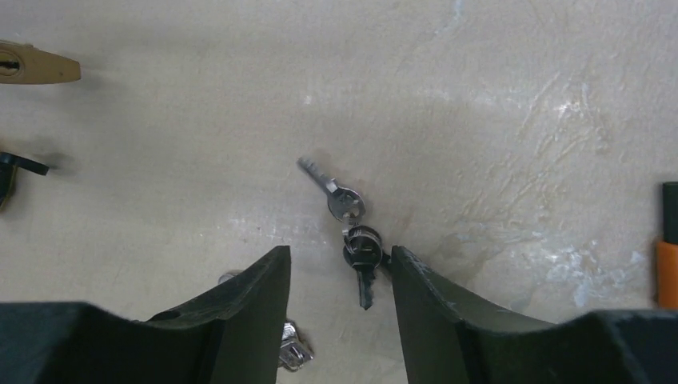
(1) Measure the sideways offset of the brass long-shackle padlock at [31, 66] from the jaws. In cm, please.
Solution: 14.1 cm left
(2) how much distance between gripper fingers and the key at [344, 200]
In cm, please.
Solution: 3.0 cm
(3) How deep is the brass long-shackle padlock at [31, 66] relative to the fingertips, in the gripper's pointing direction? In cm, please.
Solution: 6.9 cm
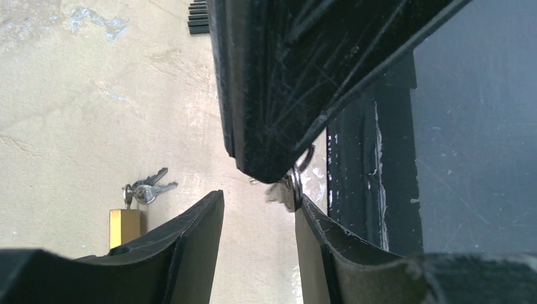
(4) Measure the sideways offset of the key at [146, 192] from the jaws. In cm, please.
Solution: 11.6 cm left
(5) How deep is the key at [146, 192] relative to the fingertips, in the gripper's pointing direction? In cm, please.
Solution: 6.9 cm
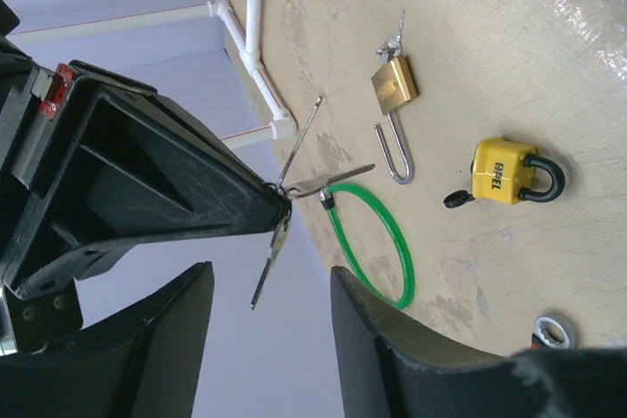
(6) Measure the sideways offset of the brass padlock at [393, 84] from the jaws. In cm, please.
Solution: 11.4 cm right
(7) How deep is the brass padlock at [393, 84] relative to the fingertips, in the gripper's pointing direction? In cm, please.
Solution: 27.7 cm
